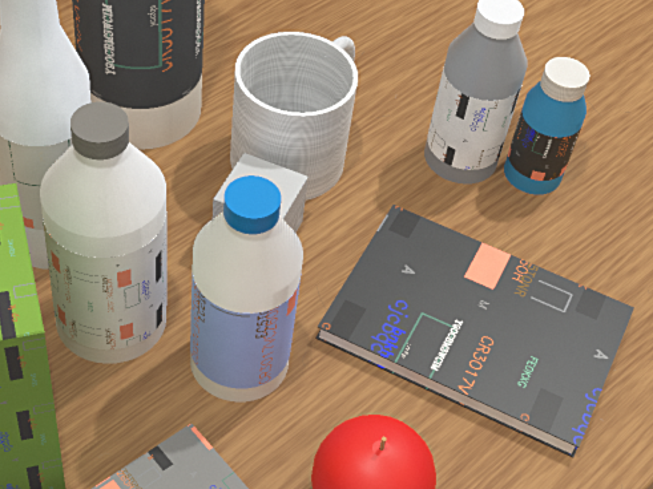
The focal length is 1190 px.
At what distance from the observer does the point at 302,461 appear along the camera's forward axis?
27.58 inches

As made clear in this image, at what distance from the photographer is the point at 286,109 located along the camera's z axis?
2.848 feet

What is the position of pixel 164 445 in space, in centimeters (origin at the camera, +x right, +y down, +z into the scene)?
(-9.2, 11.5, 68.0)

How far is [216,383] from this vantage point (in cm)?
71.1

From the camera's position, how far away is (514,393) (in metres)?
0.73

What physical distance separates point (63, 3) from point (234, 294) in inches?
15.78

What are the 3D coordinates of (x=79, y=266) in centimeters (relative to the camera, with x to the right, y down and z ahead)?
(-13.7, 1.2, 65.8)

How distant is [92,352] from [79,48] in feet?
0.71

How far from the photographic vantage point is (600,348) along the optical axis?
75.8 centimetres

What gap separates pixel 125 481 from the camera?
2.176 feet

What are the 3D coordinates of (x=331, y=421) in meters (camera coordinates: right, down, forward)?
(0.003, 0.107, 0.720)

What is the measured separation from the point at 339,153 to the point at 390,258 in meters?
0.08

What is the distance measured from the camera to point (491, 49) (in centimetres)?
77.2

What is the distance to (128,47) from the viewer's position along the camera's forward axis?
0.77 metres

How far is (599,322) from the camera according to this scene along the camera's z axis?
2.532 feet
